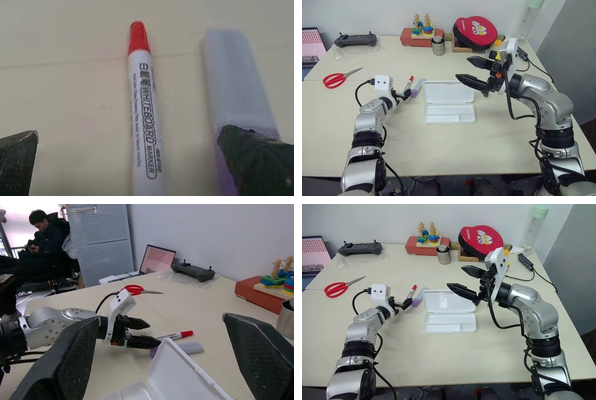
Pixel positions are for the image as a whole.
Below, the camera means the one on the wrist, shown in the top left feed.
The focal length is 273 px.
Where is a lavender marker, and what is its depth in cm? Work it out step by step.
Position in the image: (235, 98)
Edges: (210, 124), (272, 115)
Span in the image = sqrt((272 - 210)**2 + (124 - 115)**2) = 63 px
Actual span ~ 3.1 cm
Depth = focal length * actual span / span in the image = 273 * 3.1 / 63 = 13.4 cm
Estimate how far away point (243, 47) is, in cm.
16.2
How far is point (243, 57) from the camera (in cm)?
15.6
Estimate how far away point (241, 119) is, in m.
0.127
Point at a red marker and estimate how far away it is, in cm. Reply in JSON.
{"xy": [147, 130], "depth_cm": 12.7}
